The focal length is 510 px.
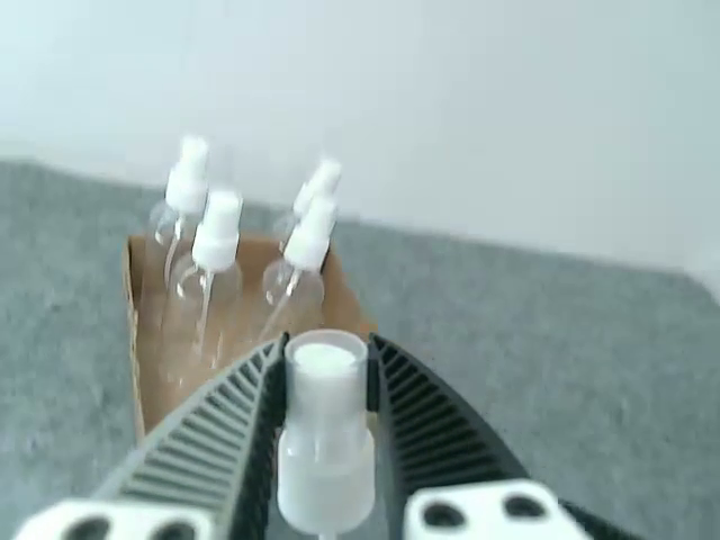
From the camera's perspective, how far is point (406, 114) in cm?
49.8

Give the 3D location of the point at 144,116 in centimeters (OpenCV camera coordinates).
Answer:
(-18.7, -13.6, 44.5)

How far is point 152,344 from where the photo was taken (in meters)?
0.37

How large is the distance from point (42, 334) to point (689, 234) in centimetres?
77.6

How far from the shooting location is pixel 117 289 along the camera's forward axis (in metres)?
0.40

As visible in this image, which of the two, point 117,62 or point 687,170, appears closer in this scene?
point 117,62

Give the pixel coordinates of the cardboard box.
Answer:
(136,339)

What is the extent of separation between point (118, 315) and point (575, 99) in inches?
18.87

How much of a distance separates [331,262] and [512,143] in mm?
257

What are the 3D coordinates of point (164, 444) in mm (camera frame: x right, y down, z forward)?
(-34, 30, 89)

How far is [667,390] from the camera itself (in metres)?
0.54

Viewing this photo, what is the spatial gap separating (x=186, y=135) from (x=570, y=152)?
0.41 metres

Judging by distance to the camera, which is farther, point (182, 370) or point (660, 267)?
point (660, 267)

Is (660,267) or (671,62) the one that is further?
(660,267)

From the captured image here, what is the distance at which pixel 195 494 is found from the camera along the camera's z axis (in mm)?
79

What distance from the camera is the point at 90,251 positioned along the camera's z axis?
42.2 cm

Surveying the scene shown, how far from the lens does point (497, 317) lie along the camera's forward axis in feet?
1.78

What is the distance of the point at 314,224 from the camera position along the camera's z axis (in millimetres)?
299
